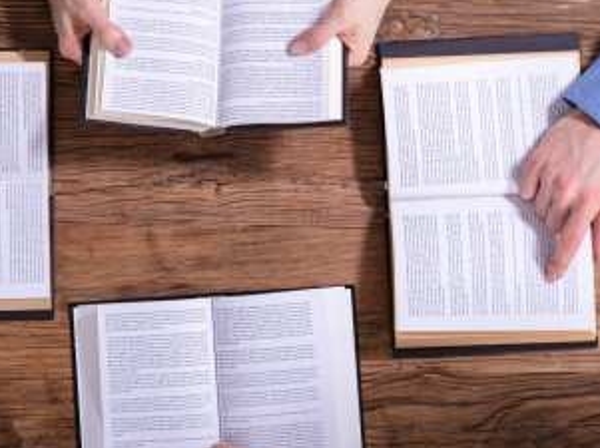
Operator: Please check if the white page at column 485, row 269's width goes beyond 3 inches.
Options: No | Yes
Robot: Yes
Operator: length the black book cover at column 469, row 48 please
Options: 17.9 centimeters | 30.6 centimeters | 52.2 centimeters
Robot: 30.6 centimeters
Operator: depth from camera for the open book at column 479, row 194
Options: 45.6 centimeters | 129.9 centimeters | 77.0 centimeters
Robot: 77.0 centimeters
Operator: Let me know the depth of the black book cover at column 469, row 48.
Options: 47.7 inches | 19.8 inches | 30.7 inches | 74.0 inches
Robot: 30.7 inches
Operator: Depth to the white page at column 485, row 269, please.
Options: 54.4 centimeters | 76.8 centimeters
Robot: 76.8 centimeters
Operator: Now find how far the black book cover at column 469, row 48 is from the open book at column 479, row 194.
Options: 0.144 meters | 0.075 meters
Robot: 0.144 meters
